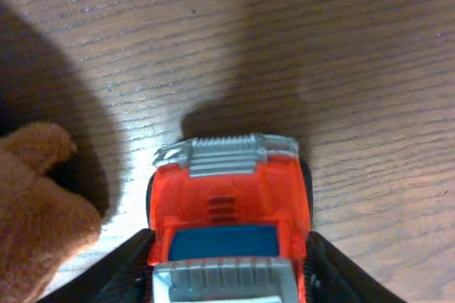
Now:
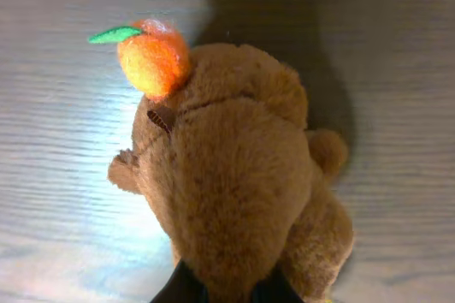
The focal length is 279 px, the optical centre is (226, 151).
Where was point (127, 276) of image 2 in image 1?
out of view
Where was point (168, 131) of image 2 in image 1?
out of view
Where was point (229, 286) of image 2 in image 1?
moved
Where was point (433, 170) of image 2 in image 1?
hidden
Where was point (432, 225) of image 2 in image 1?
hidden
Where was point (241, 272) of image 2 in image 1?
moved
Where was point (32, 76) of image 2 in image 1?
out of view
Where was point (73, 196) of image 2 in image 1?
out of view
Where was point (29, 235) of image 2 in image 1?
out of view
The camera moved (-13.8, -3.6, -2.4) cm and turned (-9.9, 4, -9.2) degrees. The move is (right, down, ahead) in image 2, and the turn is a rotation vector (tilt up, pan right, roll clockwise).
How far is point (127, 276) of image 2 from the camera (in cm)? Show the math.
Same point in image 1: out of view, so can't triangulate
Depth by eye ≈ 21.5 cm
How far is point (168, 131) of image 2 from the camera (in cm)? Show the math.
Same point in image 1: out of view, so can't triangulate
Depth by eye ≈ 8.2 cm
